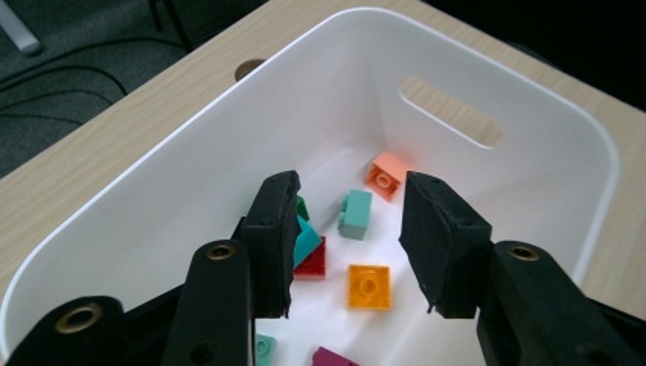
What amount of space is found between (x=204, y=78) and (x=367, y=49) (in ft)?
0.737

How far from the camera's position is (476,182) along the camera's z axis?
265mm

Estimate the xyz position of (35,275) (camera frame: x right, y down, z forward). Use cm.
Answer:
(-11.9, 3.8, 13.6)

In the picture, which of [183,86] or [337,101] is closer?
[337,101]

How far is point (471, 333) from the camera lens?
198 millimetres

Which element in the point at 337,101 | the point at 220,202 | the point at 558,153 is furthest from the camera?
the point at 337,101

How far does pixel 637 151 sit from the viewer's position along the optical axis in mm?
350

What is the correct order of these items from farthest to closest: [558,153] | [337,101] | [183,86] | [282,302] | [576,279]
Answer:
[183,86]
[337,101]
[558,153]
[576,279]
[282,302]

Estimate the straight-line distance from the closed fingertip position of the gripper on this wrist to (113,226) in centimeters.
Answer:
12.3

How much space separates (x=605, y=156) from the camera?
0.167 metres

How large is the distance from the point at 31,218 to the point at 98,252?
0.675ft

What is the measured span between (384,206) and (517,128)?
0.129 metres

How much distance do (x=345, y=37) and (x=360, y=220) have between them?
0.443ft

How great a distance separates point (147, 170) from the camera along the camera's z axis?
0.161 meters

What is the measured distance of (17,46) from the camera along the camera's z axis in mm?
1211

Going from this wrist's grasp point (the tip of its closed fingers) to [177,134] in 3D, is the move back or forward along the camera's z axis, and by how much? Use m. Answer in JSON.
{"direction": "forward", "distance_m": 0.051}

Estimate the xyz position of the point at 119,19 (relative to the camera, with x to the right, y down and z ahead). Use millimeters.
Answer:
(-842, -679, 1358)

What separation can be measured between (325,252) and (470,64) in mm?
178

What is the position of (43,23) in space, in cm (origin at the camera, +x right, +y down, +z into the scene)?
(-113.2, -64.6, 133.2)

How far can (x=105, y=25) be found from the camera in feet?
4.396

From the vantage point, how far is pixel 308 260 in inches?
10.17

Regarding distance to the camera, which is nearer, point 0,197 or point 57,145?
point 0,197

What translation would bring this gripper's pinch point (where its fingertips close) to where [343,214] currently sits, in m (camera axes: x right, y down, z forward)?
(0.007, 0.018, 0.155)

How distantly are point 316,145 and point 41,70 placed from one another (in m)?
1.433

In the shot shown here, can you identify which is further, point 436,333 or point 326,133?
point 326,133

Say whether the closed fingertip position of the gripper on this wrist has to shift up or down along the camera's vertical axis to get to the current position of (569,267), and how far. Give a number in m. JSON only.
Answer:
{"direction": "down", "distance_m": 0.029}

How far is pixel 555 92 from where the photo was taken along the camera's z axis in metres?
0.386
